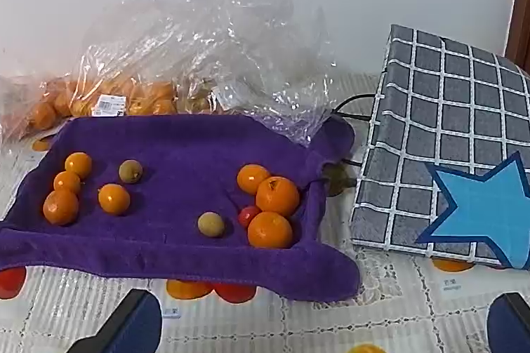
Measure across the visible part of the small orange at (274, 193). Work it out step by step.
Physical span ≈ 4.2 cm
Opposite edges: (257, 189), (299, 200)
Apparent span = √((299 − 257)² + (200 − 189)²) = 43 px
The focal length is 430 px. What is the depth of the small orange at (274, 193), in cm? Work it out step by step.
Depth = focal length × physical span ÷ apparent span = 430 × 4.2 ÷ 43 = 42.0 cm
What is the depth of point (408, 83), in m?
0.510
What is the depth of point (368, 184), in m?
0.441
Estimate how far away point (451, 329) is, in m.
0.335
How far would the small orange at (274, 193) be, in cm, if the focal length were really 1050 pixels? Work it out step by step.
Depth = focal length × physical span ÷ apparent span = 1050 × 4.2 ÷ 43 = 102.6 cm
